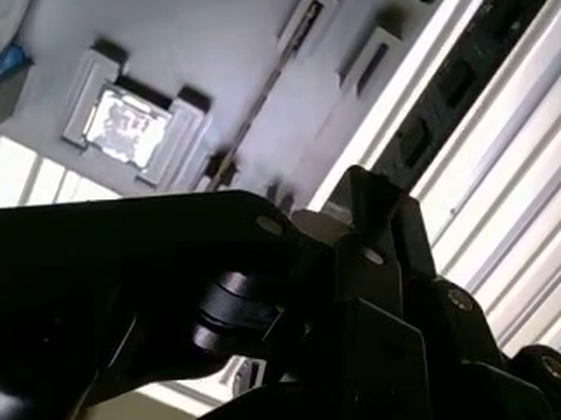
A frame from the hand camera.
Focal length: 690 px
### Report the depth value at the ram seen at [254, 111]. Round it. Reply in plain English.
The z-distance from the camera to the ram seen at [254, 111] is 0.36 metres.

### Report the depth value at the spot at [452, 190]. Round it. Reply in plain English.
The z-distance from the camera to the spot at [452, 190] is 0.38 metres.

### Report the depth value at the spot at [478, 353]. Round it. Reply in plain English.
The z-distance from the camera to the spot at [478, 353] is 0.10 metres.

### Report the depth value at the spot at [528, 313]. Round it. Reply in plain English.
The z-distance from the camera to the spot at [528, 313] is 0.41 metres.

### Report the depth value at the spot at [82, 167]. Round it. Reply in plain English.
The z-distance from the camera to the spot at [82, 167] is 0.39 metres.

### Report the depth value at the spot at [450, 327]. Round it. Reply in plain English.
The z-distance from the camera to the spot at [450, 327] is 0.11 metres.

